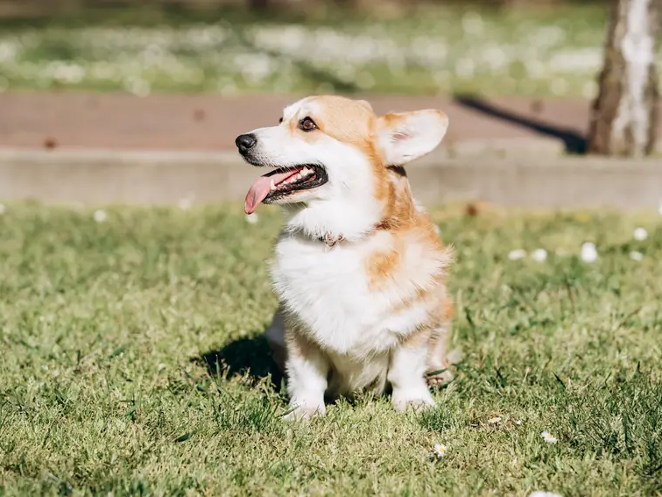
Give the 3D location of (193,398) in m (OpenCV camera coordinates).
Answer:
(-0.53, 0.57, 3.64)

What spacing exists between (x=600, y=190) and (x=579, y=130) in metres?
1.58

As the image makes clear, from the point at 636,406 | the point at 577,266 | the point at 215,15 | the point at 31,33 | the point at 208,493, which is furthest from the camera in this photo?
the point at 215,15

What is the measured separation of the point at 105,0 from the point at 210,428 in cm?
2241

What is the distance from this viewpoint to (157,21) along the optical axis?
19.2 m

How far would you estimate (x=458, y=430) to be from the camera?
3382mm

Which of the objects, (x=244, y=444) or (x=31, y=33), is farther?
(x=31, y=33)

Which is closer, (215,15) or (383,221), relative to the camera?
(383,221)

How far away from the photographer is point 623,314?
4576 mm

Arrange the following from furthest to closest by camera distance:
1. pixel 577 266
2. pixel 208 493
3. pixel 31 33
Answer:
pixel 31 33, pixel 577 266, pixel 208 493

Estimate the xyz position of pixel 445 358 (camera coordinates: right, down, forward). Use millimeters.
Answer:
(469, 453, 3892)

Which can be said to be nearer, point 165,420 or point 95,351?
point 165,420

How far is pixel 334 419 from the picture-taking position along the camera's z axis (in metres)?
3.48

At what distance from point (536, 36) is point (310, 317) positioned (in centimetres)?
1418

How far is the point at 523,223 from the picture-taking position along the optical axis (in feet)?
20.6

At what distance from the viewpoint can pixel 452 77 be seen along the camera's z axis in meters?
11.2

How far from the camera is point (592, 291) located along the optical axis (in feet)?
16.1

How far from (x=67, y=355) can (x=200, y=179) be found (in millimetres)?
2857

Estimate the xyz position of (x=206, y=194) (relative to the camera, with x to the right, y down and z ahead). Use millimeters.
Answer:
(-888, -386, 6769)

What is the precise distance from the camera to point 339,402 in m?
3.60

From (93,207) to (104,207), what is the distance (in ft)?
0.32

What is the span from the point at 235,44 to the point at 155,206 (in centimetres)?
862

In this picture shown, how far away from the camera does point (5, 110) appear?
342 inches
